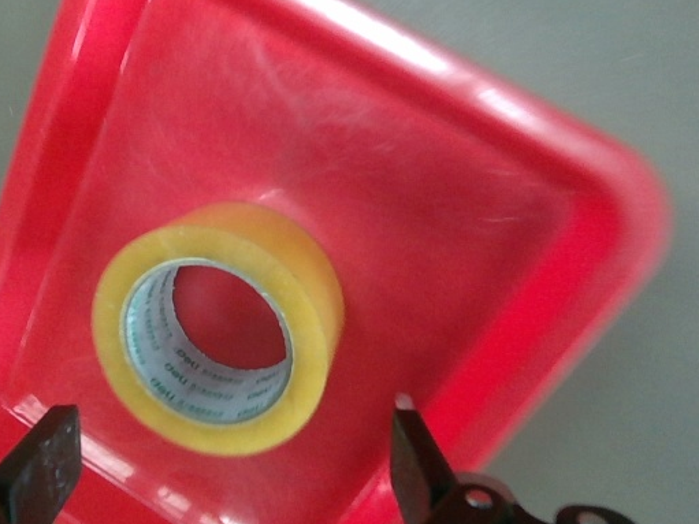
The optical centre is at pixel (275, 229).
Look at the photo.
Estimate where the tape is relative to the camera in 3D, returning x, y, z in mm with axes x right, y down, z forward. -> (-29, 87, 258)
